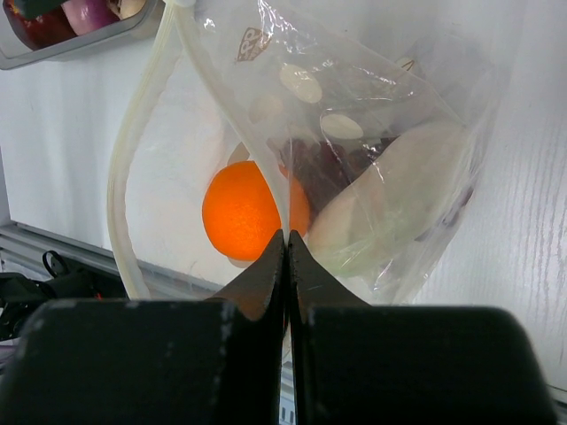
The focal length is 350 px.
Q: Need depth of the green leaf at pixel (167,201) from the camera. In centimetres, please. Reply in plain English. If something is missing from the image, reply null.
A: null
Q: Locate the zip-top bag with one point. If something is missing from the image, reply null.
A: (372,150)
